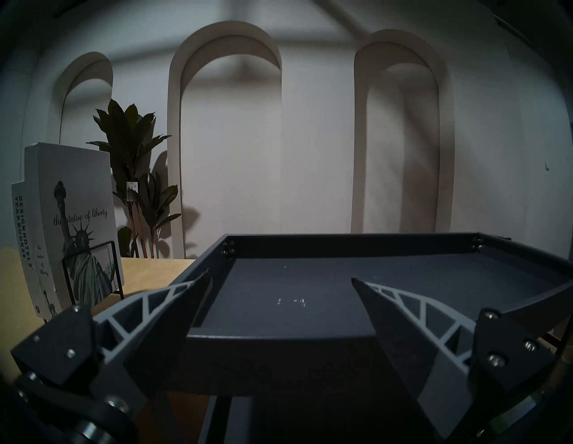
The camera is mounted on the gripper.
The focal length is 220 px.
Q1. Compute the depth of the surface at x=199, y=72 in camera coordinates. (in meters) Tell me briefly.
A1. The camera sees the surface at x=199, y=72 at a depth of 1.540 m.

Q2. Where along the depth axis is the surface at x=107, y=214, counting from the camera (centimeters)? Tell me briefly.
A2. The surface at x=107, y=214 lies at roughly 37.7 cm from the camera.

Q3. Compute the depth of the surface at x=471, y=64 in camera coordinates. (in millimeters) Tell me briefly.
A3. From the lens, the surface at x=471, y=64 is about 1344 mm away.

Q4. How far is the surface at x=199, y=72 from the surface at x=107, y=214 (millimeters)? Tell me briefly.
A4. Between the surface at x=199, y=72 and the surface at x=107, y=214, the distance is 1663 mm.

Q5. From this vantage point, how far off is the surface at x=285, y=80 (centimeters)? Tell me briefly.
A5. In this image, the depth of the surface at x=285, y=80 is roughly 138.1 cm.

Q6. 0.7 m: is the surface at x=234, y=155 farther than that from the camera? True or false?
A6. true

